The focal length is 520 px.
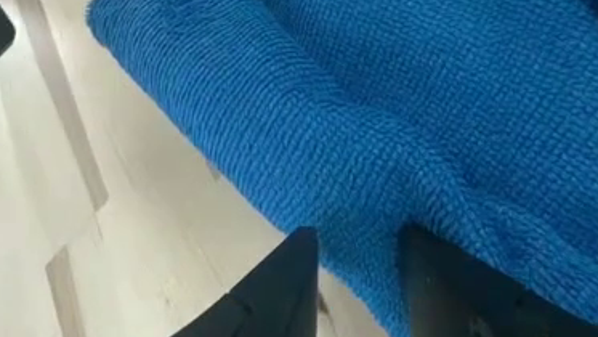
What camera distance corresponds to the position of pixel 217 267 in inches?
5.75

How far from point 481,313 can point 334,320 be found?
6.1cm

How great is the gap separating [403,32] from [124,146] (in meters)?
0.104

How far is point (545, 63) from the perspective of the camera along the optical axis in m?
0.105

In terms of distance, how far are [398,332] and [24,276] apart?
15.5 centimetres

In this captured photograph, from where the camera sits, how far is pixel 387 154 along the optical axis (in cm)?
10.8

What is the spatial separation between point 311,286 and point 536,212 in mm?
49

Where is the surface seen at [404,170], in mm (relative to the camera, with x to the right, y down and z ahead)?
(22, 0, 107)

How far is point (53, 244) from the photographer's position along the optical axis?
192 mm

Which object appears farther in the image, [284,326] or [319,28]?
[319,28]

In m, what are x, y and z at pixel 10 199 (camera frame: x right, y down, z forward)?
(-0.119, 0.013, 0.215)

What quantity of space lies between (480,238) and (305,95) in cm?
5.0

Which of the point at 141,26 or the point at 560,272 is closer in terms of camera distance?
the point at 560,272

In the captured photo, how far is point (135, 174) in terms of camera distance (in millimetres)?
172

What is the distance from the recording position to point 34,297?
0.195 m

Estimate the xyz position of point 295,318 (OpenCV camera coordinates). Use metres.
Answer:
(0.000, 0.020, 0.068)

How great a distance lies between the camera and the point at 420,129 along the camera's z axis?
11.6cm

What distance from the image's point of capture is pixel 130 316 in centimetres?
16.3

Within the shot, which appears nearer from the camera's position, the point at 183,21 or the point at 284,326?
the point at 284,326

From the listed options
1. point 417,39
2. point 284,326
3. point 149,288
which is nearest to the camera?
point 284,326

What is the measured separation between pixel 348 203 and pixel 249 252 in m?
0.041

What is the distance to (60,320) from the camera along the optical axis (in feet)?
0.601

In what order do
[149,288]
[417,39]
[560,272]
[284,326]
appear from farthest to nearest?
[149,288]
[417,39]
[560,272]
[284,326]
